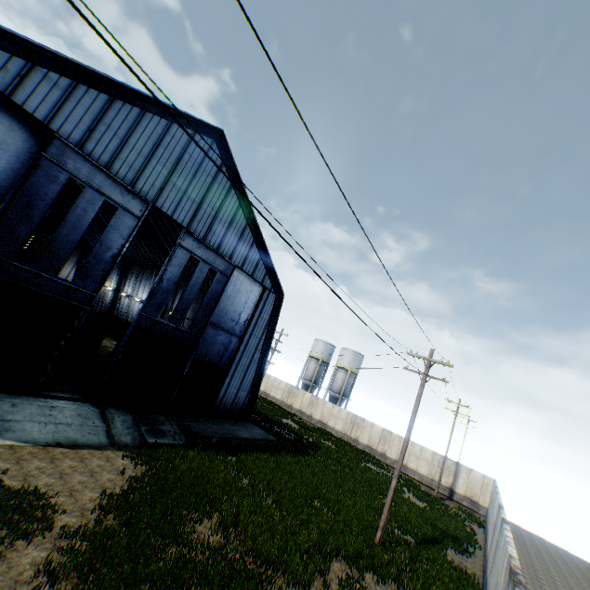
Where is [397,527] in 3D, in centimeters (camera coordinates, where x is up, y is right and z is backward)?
(-1356, 595, -1735)

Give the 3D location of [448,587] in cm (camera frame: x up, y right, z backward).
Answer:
(-1239, 648, -1259)

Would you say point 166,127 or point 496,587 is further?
point 166,127

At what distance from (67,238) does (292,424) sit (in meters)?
31.1

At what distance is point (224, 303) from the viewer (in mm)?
21161

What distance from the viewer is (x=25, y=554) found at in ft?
22.5

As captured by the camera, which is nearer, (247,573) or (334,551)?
(247,573)

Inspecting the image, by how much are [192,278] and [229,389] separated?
9.66 m

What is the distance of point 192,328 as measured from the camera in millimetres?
19289

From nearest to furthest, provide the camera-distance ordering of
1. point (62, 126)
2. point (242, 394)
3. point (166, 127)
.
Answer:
point (62, 126)
point (166, 127)
point (242, 394)

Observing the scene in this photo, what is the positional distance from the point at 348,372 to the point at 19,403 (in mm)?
42788

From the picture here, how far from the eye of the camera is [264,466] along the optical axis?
1756 cm

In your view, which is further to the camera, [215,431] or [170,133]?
[215,431]

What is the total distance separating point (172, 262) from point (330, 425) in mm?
33187

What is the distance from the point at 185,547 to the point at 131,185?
15388 mm

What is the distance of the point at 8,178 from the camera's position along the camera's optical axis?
11989 mm

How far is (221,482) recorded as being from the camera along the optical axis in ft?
44.6

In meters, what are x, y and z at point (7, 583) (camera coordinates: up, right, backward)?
(-5.91, -5.89, -6.10)

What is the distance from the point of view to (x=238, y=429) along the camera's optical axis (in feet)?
70.7

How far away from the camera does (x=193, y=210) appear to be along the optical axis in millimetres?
18047

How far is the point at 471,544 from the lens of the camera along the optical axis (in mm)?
19538

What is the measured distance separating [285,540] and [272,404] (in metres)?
33.3

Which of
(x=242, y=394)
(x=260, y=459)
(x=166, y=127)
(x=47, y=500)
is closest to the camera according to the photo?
(x=47, y=500)
